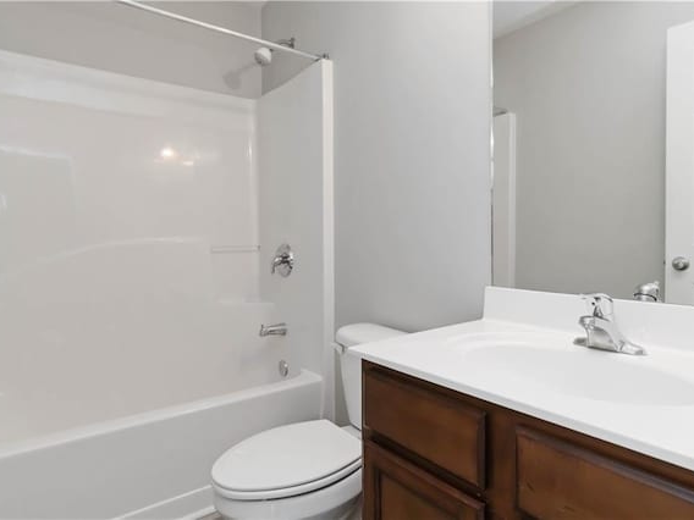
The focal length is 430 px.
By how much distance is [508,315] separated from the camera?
48.1 inches

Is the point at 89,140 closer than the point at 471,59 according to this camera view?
No

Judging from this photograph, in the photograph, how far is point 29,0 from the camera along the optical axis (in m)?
1.91

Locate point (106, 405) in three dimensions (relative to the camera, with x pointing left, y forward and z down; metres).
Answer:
(1.15, 2.02, 0.70)

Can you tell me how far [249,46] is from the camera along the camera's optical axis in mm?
2543

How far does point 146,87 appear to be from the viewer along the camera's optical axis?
84.9 inches

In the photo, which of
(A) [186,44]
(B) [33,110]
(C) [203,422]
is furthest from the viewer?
(A) [186,44]

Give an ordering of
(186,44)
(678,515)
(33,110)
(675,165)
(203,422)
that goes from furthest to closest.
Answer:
1. (186,44)
2. (33,110)
3. (203,422)
4. (675,165)
5. (678,515)

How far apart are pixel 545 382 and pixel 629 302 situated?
0.28 metres

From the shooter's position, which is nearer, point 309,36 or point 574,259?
point 574,259

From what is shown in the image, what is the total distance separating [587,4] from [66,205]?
214 cm

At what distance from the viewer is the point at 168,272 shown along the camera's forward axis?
7.27ft

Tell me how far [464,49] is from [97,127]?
171 centimetres

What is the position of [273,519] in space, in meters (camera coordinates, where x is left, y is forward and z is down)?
(0.19, 1.09, 0.67)

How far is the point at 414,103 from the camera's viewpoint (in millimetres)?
1507

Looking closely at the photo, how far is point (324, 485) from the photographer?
45.6 inches

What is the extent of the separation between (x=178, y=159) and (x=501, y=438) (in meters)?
2.10

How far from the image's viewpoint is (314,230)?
1977mm

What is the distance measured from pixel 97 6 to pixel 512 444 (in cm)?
256

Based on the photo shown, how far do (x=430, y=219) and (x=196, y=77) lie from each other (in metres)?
1.70

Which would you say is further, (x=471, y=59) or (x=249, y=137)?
(x=249, y=137)

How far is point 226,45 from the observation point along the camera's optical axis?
246 cm

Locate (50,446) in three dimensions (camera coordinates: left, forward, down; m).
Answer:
(0.90, 1.28, 0.57)
